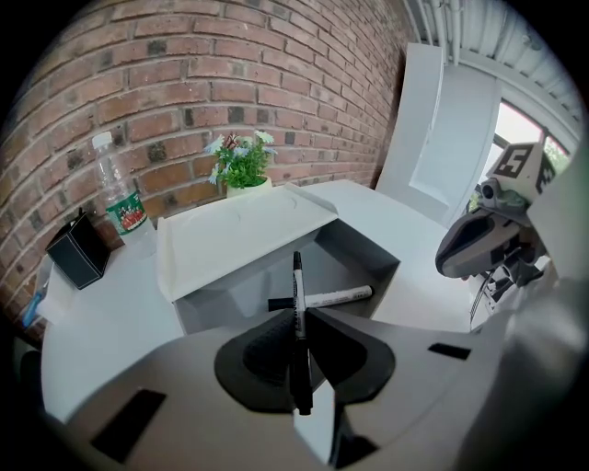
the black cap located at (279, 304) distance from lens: 147 mm.
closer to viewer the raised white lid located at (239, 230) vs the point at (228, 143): The raised white lid located at (239, 230).
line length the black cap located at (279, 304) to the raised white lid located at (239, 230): 99 mm.
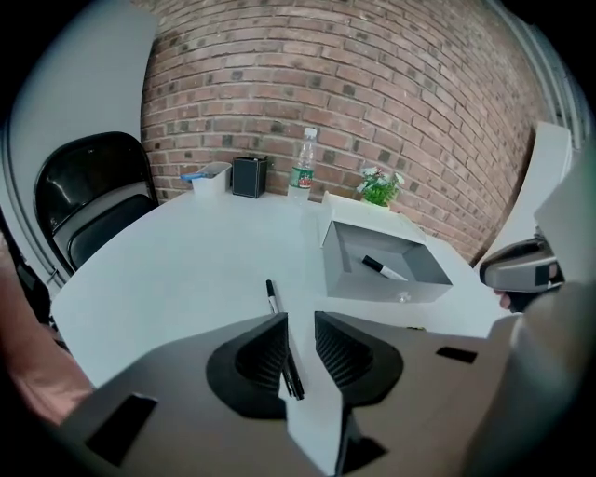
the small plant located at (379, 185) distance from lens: 373 mm.
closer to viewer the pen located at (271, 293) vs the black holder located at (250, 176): The pen.
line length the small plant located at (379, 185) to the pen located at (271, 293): 411 mm.
